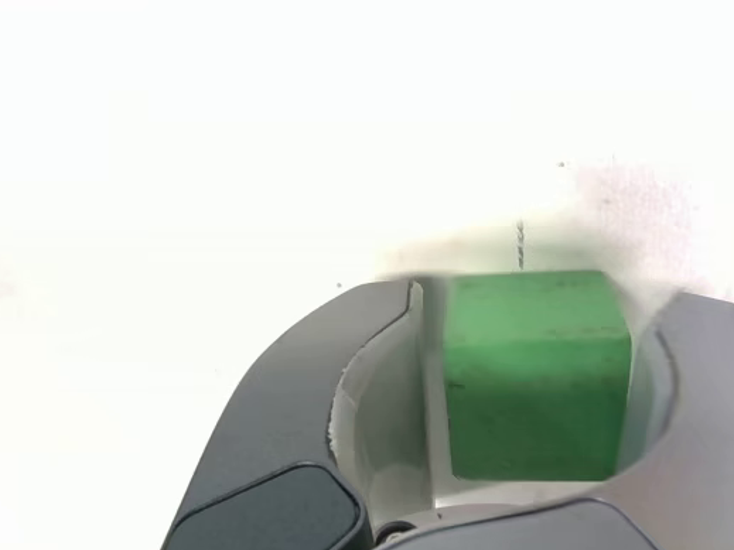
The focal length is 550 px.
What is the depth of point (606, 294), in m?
0.131
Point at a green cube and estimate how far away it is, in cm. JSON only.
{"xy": [538, 342], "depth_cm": 11.5}
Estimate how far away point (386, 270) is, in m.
0.156
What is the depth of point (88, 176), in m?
0.152
